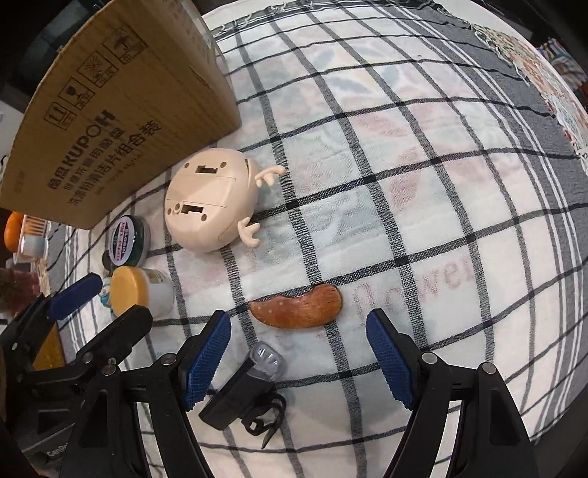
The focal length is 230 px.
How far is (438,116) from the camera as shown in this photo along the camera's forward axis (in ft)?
0.429

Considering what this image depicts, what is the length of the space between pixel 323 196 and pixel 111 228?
8.73 inches

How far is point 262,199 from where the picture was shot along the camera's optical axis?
0.489 ft

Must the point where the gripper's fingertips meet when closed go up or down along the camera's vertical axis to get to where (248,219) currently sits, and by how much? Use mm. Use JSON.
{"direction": "up", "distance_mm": 55}

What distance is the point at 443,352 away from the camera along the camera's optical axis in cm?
11.3

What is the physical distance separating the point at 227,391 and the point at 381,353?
3.52 inches

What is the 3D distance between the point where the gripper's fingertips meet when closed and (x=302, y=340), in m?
0.018

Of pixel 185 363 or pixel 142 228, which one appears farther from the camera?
pixel 142 228

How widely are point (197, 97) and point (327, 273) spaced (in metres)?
0.142

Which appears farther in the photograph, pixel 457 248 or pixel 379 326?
pixel 457 248

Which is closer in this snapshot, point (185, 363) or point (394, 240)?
point (185, 363)

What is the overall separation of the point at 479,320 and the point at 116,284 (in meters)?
0.252

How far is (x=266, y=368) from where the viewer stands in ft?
0.361

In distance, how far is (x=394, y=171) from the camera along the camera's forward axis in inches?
5.26

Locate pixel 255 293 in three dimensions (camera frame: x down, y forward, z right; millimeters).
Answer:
(25, 142, -27)

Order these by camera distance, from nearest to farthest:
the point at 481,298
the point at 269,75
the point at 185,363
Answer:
the point at 185,363 < the point at 481,298 < the point at 269,75

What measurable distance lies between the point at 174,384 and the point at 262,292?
8.5 centimetres

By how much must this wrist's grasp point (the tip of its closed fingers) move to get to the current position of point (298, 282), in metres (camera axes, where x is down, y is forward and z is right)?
(-0.019, 0.008, -0.001)

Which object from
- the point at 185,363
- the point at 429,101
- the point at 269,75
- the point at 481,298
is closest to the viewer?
the point at 185,363

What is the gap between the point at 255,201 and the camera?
0.411ft

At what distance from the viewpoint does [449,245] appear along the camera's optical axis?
0.397 ft

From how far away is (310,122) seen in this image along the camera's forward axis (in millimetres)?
150

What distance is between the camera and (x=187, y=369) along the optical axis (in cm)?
6.6

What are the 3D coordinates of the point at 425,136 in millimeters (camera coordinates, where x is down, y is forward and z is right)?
(-86, 132, 95)

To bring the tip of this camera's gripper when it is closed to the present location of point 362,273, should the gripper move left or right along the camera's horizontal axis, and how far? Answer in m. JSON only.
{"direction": "right", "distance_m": 0.037}

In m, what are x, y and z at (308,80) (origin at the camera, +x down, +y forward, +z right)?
(-0.151, 0.157, 0.010)

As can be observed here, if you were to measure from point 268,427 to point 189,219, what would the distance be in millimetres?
146
